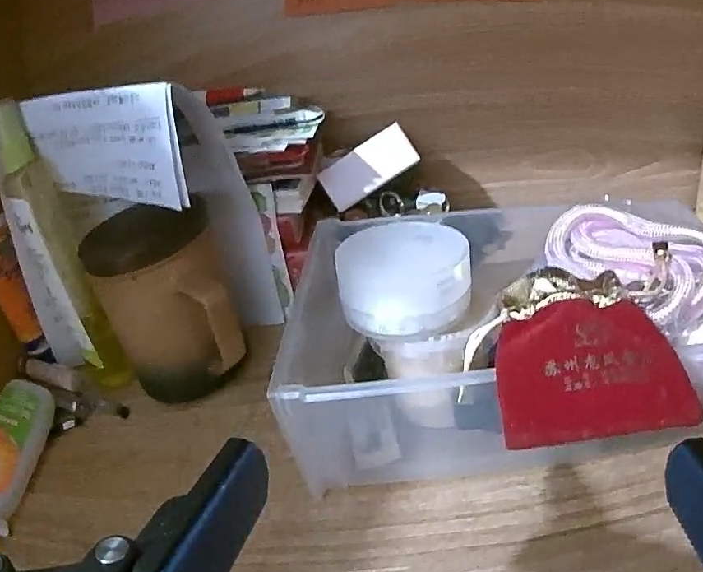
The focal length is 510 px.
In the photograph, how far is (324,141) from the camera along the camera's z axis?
1.388 ft

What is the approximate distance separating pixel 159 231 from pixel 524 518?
0.826 feet

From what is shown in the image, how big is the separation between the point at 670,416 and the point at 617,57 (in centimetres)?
34.8

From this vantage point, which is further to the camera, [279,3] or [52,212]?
[279,3]

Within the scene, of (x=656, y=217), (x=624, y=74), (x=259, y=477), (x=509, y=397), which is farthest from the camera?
(x=624, y=74)

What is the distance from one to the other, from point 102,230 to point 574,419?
29.0 cm

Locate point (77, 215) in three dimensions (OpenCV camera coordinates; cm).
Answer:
(-19.1, -4.8, 30.9)

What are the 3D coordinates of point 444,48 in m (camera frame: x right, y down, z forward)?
(0.068, -0.195, 0.378)

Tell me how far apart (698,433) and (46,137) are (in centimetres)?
41.6

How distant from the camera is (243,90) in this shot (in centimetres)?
38.4

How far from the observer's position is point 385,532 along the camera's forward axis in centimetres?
22.1

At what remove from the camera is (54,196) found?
0.943 feet

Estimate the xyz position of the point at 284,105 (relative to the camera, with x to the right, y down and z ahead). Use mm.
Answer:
(-54, -133, 361)

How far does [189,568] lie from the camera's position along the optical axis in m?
0.074

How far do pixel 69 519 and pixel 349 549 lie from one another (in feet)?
0.586

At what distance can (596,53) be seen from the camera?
364mm

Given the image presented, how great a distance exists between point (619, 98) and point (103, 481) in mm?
501

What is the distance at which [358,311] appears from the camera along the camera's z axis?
0.743ft

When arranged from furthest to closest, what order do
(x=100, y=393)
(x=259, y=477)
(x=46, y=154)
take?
(x=100, y=393) → (x=46, y=154) → (x=259, y=477)

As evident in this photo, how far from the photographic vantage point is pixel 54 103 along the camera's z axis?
245 mm

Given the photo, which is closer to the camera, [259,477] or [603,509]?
[259,477]

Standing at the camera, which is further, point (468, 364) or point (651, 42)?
point (651, 42)

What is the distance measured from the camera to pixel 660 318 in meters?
0.196
